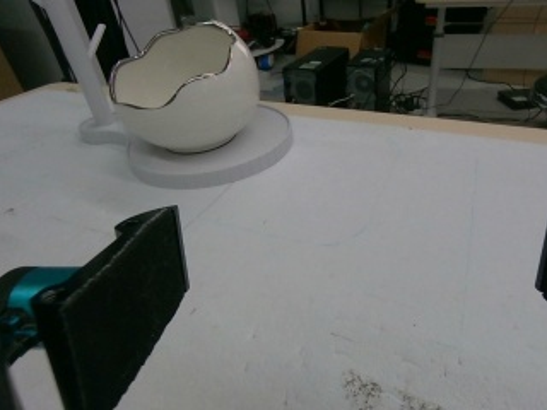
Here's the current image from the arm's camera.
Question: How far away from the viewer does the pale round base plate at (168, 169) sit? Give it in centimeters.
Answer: 33.2 centimeters.

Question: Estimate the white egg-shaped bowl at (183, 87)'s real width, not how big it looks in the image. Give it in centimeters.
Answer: 12.2 centimeters.

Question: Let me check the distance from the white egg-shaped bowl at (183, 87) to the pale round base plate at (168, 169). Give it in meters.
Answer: 0.079 meters.

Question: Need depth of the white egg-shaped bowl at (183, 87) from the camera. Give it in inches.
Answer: 11.5 inches.

